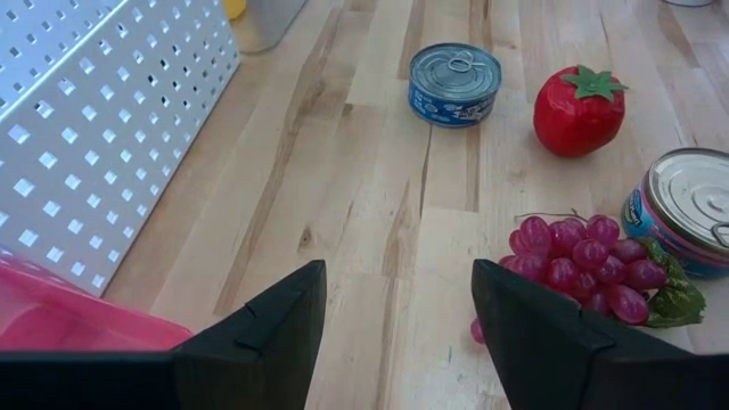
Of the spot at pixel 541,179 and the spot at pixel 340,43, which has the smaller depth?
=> spot at pixel 541,179
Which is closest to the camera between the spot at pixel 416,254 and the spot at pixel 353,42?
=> spot at pixel 416,254
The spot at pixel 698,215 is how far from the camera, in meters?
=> 0.233
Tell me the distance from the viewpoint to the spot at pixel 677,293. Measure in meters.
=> 0.205
